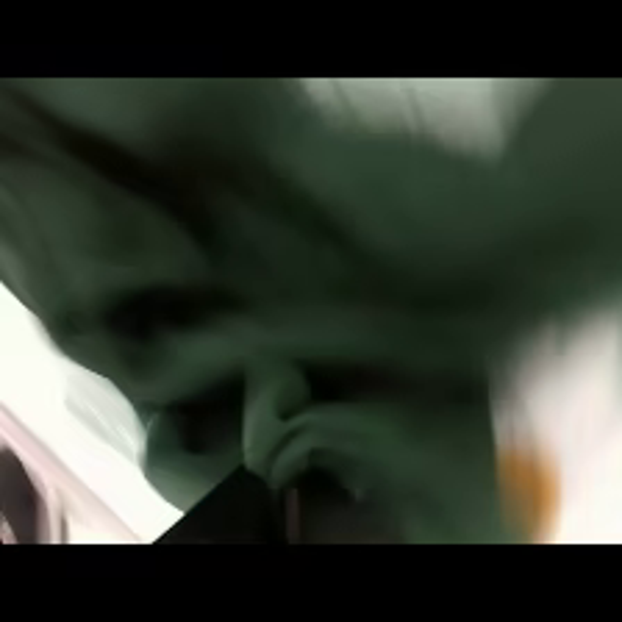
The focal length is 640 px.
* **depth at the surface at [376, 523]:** 0.141 m
